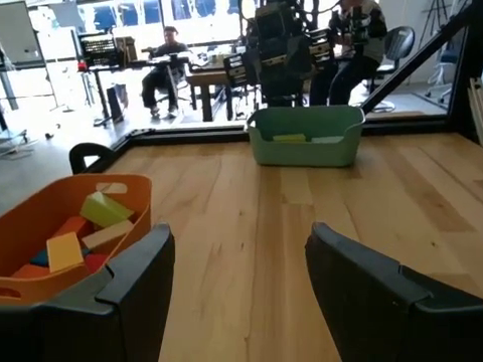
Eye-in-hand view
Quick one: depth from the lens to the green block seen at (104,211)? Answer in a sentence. Measured from the camera, the green block seen at (104,211) is 398 millimeters away.
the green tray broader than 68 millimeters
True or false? true
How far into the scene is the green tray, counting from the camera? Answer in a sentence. The distance between the lens and the green tray is 548 millimeters.
